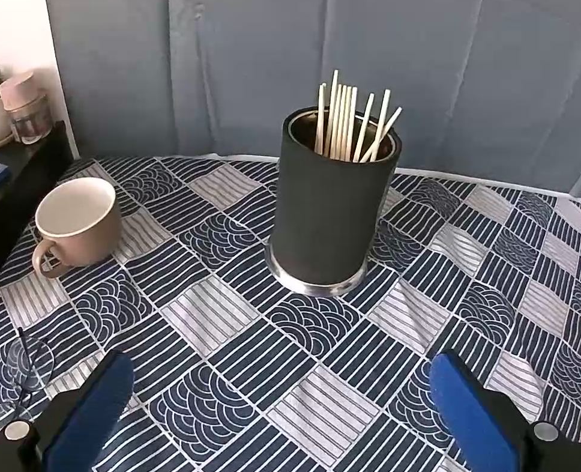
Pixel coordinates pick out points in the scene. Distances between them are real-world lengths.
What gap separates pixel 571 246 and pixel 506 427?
0.611 metres

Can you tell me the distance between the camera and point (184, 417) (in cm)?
28.0

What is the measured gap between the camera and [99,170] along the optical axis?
0.515 meters

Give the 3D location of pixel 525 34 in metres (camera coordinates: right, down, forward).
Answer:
(0.336, -0.289, 0.389)

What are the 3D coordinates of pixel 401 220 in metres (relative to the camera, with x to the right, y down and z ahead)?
(0.153, -0.023, 0.492)

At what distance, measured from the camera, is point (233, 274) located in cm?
39.7

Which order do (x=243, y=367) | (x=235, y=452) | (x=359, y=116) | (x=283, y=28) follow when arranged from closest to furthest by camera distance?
(x=235, y=452) → (x=243, y=367) → (x=359, y=116) → (x=283, y=28)

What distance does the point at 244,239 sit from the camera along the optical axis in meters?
0.436

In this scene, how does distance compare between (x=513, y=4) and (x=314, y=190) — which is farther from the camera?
(x=513, y=4)

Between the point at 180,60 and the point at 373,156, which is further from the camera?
the point at 180,60

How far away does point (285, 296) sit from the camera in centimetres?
38.4

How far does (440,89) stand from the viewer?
0.466m

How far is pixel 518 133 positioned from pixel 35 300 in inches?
28.45

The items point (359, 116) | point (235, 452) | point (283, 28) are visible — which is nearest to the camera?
point (235, 452)

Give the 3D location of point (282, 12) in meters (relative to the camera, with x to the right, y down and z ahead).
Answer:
(-0.008, -0.277, 0.399)

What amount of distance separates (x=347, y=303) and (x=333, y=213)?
11.6cm

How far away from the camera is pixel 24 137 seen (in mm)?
435

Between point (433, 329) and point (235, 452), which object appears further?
point (433, 329)

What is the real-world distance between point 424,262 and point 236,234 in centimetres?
23.5

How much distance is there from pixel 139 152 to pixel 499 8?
0.575 meters

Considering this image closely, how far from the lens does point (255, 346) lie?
339 millimetres

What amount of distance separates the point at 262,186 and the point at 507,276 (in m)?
0.362

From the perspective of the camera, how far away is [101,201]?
15.16 inches
